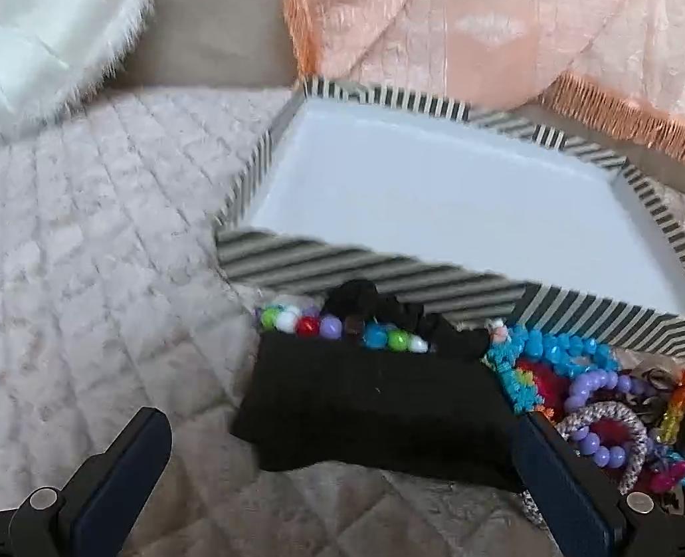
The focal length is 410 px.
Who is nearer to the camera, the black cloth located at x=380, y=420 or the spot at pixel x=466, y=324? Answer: black cloth located at x=380, y=420
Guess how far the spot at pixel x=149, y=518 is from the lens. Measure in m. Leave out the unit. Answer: 0.114
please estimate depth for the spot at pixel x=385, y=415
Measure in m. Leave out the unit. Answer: 0.128
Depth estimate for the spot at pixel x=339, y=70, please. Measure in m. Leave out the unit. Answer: 0.407
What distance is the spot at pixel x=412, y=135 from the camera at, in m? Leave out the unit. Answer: 0.345
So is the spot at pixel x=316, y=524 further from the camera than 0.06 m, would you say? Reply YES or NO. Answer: YES.
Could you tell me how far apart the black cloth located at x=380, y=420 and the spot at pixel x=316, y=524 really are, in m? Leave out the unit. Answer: 0.044
